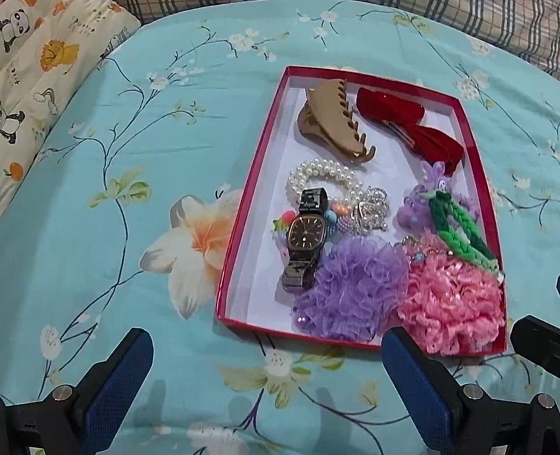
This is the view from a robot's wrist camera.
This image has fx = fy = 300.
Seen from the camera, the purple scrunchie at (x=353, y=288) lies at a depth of 198 mm.
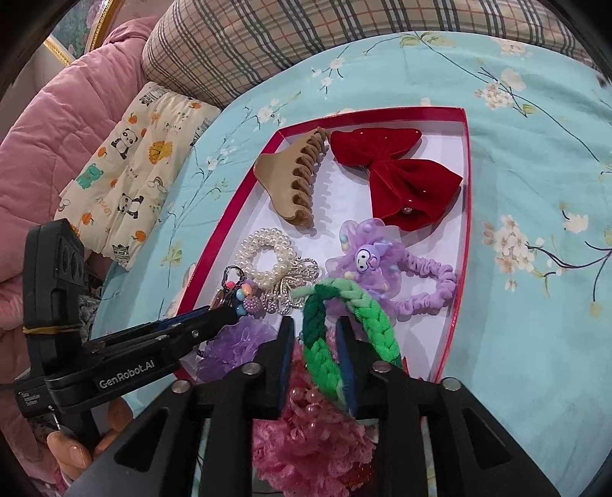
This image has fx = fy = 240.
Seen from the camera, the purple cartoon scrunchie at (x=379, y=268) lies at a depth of 123 mm.
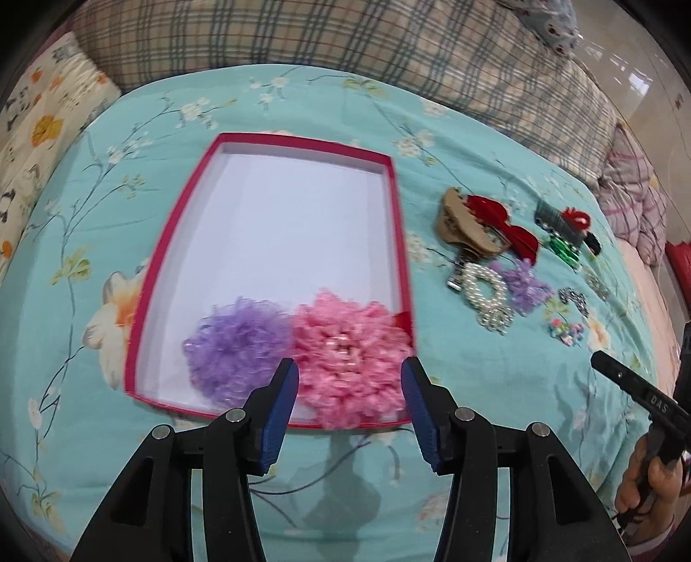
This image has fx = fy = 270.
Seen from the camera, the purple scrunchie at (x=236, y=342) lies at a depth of 179 mm.
